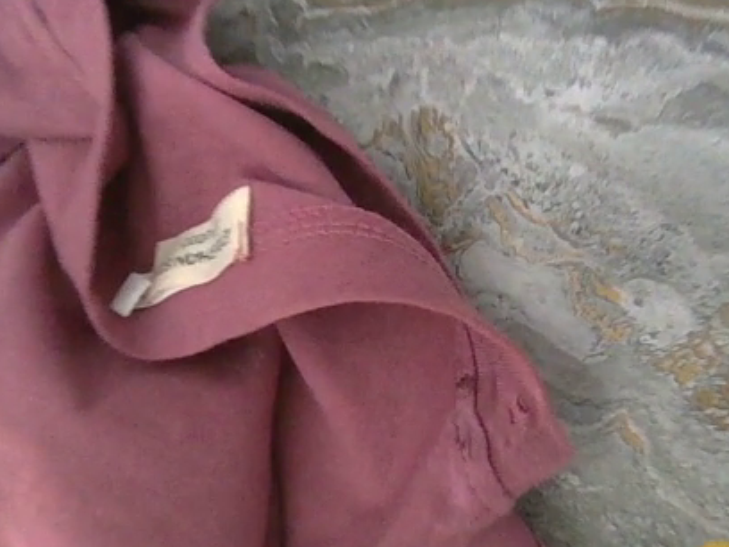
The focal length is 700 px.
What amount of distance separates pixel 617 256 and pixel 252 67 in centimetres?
12.1

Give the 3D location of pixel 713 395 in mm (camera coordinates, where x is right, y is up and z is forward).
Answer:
(73, -25, 139)

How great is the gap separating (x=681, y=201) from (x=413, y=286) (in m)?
0.068

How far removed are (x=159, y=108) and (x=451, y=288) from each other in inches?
3.23

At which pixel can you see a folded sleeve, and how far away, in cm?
[472, 424], 13.1 cm

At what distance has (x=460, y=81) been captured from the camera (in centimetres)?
18.2

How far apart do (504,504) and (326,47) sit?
13.8 cm

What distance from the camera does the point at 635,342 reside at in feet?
0.487

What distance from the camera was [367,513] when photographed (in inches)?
5.86

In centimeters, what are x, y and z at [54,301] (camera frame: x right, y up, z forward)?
(-7.0, -0.6, 16.3)

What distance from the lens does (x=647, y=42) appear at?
161mm

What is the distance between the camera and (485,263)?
0.169 meters

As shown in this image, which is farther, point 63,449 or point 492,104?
point 492,104

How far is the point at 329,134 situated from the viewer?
15.7 centimetres

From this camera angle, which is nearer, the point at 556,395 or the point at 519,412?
the point at 519,412

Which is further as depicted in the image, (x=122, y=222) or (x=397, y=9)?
(x=397, y=9)

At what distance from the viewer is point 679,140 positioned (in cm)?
15.3

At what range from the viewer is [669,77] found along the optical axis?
15.7 centimetres
